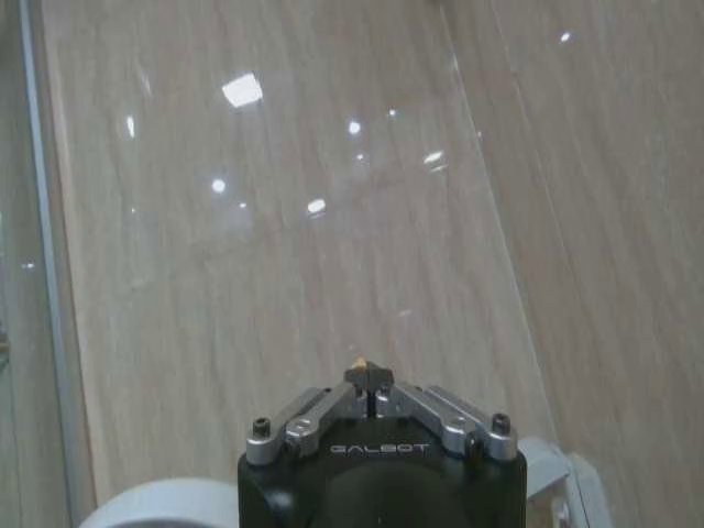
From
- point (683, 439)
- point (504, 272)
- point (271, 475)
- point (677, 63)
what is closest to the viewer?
point (271, 475)

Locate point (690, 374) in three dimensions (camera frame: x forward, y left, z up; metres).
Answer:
(0.334, -0.326, -0.075)

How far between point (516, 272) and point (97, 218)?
41.21 inches

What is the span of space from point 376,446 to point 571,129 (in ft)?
1.500

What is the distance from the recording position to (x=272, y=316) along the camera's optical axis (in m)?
0.841

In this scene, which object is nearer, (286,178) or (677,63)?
(677,63)

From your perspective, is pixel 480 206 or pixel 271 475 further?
pixel 480 206

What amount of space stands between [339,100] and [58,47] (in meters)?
0.844

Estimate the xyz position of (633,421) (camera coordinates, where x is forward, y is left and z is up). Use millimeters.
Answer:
(441, -358, -144)

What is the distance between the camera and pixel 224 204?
878mm

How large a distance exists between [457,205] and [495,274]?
0.146 meters

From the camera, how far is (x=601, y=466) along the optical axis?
54.9 centimetres

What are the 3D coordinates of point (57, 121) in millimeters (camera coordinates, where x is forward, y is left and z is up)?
(977, 827, 315)

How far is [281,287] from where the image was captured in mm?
845

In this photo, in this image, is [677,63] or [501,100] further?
[501,100]

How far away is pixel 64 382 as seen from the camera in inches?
32.47

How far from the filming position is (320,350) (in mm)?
821

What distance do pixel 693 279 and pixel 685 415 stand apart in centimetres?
11.6

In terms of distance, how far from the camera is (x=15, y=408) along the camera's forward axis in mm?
751

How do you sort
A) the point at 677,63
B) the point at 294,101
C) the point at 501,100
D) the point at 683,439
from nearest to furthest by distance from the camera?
the point at 677,63 → the point at 683,439 → the point at 501,100 → the point at 294,101

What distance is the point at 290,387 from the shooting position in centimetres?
81.9

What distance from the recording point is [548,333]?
0.651 m

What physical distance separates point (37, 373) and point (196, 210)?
444 millimetres
